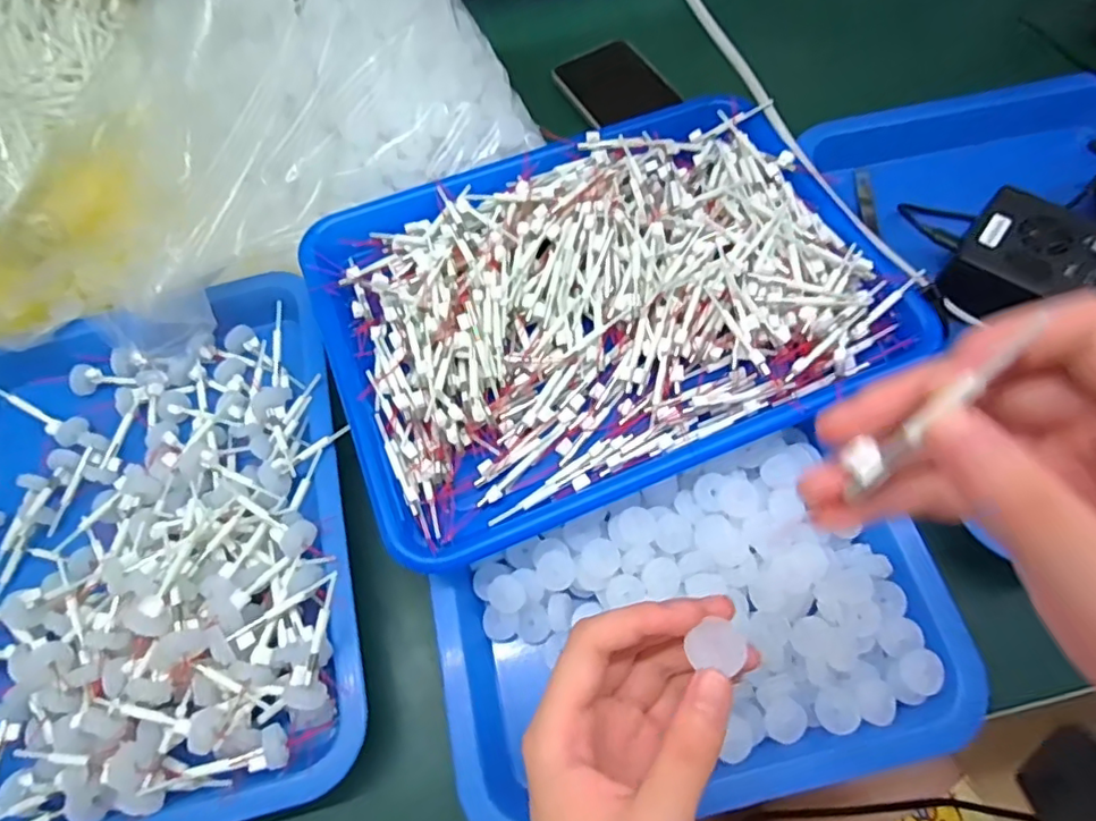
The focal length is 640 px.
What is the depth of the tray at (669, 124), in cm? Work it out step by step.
Endpoints: (382, 542), (936, 309)
Physical size ~ 37.1 cm
Size in the image = sqrt((936 - 382)**2 + (542 - 309)**2) = 601 px
Distance = focal length * physical size / size in the image = 640 * 37.1 / 601 = 39.5 cm
